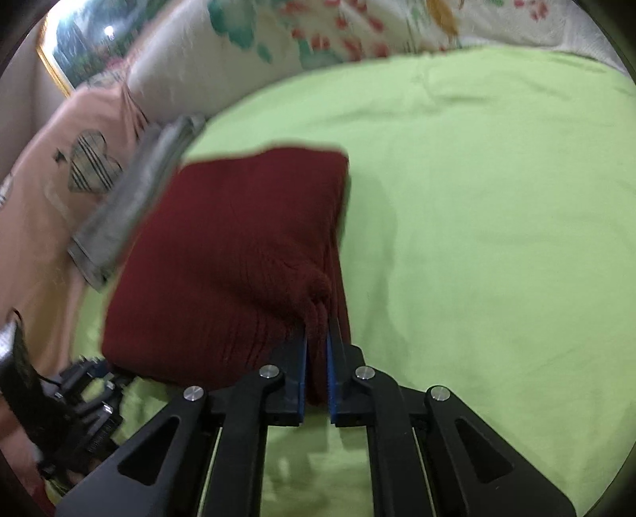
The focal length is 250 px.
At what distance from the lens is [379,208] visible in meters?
0.20

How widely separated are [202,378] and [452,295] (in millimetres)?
155

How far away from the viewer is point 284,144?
238 mm

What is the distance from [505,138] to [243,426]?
28.3 cm

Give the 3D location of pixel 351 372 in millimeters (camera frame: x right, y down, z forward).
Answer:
(13, 38, 78)

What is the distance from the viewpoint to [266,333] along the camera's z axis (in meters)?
0.12

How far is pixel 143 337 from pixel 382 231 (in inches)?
7.46

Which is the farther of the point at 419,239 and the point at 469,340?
the point at 419,239

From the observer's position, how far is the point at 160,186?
47.4 cm

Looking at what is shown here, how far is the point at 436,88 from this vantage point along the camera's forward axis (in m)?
0.24

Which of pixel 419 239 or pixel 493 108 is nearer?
pixel 419 239

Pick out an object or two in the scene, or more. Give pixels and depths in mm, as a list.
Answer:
- knit (316, 298): 123 mm

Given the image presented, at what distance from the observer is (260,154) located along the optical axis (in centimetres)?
23.7

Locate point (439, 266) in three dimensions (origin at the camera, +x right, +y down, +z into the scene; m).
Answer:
(0.080, 0.003, 0.143)

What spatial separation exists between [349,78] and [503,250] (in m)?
0.39

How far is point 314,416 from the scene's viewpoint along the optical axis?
12.3 centimetres

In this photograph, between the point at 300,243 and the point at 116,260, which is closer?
the point at 300,243

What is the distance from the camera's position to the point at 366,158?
240mm
